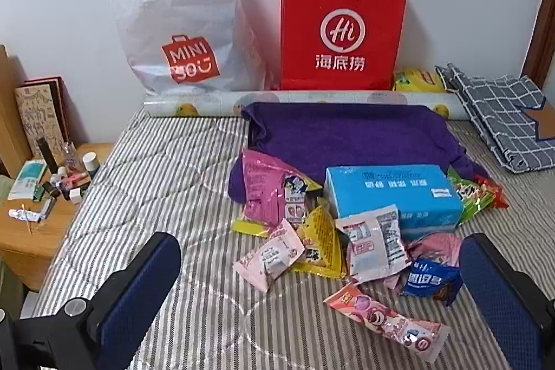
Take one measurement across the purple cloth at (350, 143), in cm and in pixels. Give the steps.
Real size ≈ 33.7 cm
Edges: (248, 142), (461, 145)
Apparent size = √((461 - 248)² + (145 - 142)²) = 213 px
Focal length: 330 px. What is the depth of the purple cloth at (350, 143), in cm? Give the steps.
Distance from the camera = focal length · real size / apparent size = 330 · 33.7 / 213 = 52.2 cm
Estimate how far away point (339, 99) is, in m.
0.610
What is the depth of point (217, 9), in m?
0.508
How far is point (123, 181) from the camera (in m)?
0.428
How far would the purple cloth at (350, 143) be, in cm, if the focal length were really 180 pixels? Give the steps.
Distance from the camera = focal length · real size / apparent size = 180 · 33.7 / 213 = 28.5 cm
